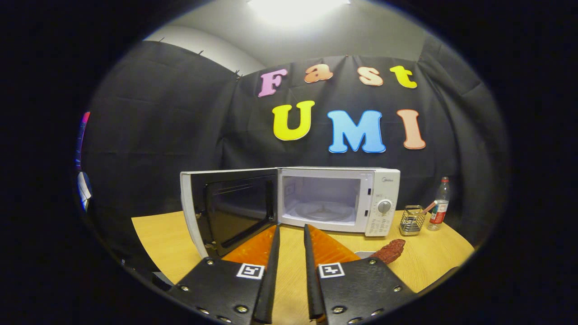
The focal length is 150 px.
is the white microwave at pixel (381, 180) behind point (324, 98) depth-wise Nope.
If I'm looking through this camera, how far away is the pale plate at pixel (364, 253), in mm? ~232 millimetres.
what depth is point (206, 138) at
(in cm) ~99.3 centimetres.
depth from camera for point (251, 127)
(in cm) ~103.8 centimetres.
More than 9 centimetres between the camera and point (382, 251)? Yep.
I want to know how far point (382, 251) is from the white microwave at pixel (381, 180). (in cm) ~20.5 centimetres.
